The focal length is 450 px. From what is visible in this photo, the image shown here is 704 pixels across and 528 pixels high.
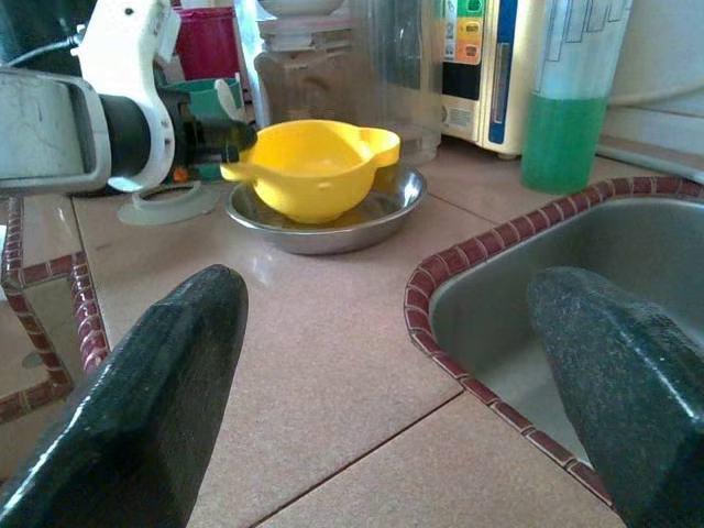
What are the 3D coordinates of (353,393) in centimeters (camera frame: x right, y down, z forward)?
(0.1, 6.5, 21.5)

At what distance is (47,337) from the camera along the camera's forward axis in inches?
13.99

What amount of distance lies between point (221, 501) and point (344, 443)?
0.178 ft

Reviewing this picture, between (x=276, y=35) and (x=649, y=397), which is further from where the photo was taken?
(x=276, y=35)

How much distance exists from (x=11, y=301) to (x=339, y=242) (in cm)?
25.8

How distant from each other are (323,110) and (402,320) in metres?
0.30

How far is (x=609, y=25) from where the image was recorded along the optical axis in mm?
318

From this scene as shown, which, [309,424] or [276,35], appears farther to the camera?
[276,35]

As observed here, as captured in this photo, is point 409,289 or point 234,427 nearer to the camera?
point 234,427

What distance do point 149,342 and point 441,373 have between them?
0.591 feet

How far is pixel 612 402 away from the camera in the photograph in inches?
2.82

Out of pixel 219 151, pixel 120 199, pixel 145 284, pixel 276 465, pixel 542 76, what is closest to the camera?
pixel 276 465

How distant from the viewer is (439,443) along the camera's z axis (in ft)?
0.62

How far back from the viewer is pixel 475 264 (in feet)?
1.05

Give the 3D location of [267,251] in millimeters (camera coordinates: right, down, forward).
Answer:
(-64, -7, 339)

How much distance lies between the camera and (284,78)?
45.3 cm

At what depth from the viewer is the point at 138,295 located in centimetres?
30.7

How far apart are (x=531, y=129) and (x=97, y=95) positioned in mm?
327

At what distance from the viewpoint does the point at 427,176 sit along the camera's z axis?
438 mm

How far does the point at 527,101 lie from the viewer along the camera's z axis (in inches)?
15.08

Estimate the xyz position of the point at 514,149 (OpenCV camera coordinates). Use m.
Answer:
(0.152, -0.104, 0.410)

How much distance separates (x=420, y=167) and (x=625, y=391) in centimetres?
40.8

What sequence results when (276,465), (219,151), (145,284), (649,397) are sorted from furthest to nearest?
(145,284) > (219,151) > (276,465) > (649,397)
